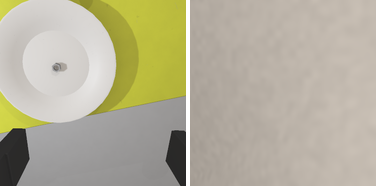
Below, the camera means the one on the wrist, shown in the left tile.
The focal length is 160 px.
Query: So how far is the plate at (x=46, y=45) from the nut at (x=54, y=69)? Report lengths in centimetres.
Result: 3.9 centimetres.
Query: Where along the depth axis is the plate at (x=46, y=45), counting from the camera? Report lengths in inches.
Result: 10.1 inches.
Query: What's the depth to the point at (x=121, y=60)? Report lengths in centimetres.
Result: 27.4 centimetres.
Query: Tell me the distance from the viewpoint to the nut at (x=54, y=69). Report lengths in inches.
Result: 10.5 inches.
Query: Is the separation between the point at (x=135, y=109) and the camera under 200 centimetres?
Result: Yes.
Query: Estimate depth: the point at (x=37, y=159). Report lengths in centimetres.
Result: 108.8 centimetres.
